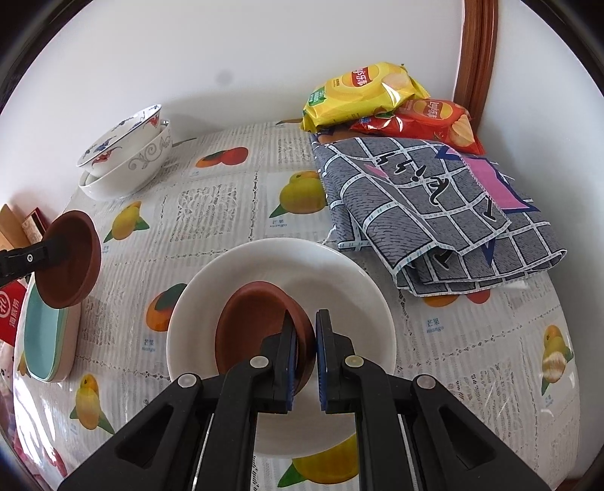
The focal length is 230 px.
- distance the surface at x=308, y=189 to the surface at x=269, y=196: 0.045 m
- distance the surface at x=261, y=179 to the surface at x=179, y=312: 0.201 m
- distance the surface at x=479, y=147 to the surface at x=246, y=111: 0.404 m
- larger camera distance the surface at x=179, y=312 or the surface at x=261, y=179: The surface at x=261, y=179
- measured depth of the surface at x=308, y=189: 0.253 m
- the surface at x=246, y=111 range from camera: 0.372 m
